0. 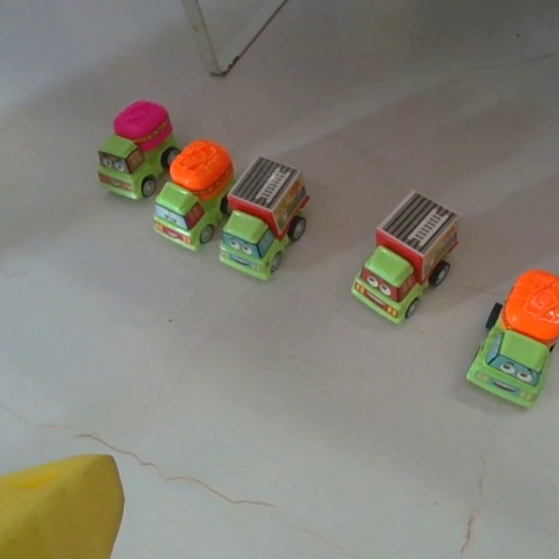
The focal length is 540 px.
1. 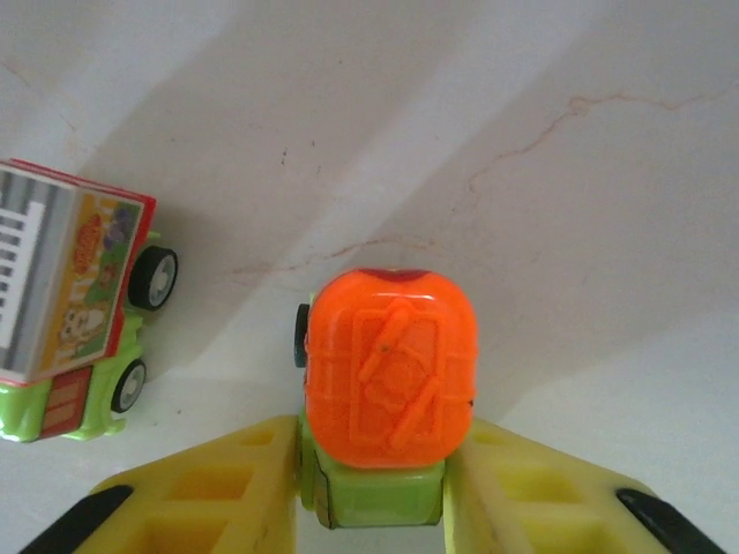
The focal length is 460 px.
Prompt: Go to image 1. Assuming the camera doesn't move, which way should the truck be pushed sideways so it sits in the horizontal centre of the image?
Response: Right.

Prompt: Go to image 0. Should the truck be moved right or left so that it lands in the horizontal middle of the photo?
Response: Left.

